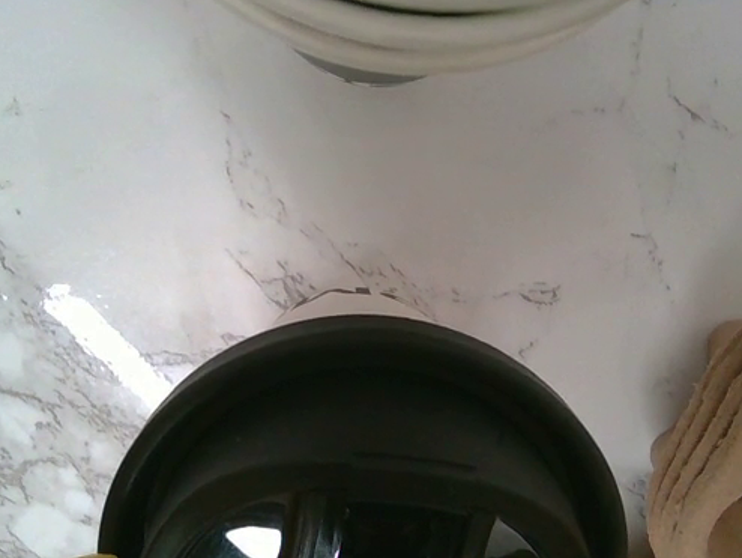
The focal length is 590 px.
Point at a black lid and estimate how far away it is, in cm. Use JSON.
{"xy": [362, 518], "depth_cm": 7.9}
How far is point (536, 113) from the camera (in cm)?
18.1
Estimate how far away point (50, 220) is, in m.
0.187
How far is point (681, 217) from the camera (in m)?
0.192
